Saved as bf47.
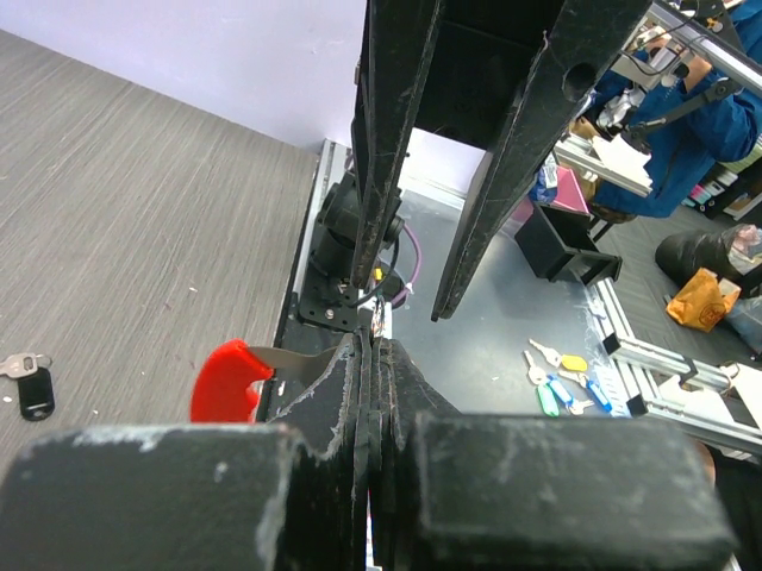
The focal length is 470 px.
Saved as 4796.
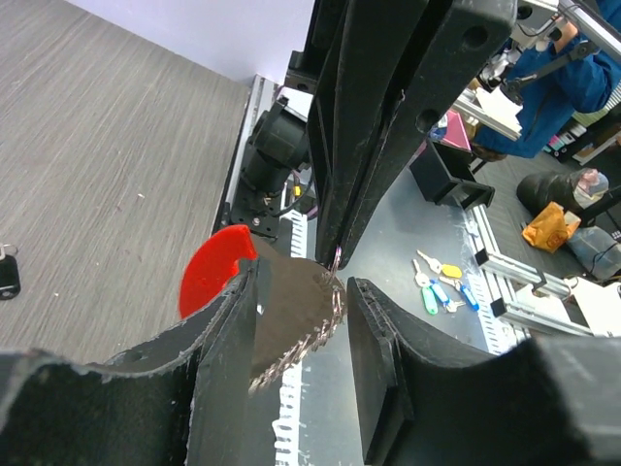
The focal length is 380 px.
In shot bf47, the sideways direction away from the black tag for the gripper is right.
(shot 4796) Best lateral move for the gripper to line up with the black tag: left.
